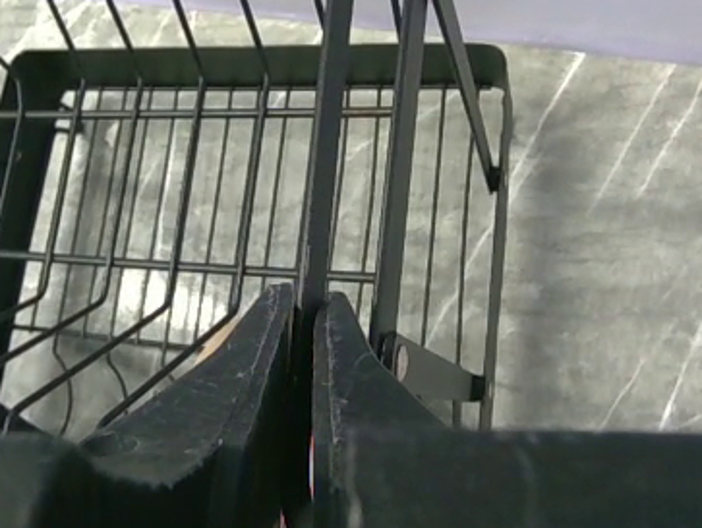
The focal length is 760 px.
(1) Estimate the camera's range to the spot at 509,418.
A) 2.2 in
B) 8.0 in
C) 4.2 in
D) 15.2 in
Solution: D
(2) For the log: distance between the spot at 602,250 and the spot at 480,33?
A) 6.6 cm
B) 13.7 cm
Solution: B
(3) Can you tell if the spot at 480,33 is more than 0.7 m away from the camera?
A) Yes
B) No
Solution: B
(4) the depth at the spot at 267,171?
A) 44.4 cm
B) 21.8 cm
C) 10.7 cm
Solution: A
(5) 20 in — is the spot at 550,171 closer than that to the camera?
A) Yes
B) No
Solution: A
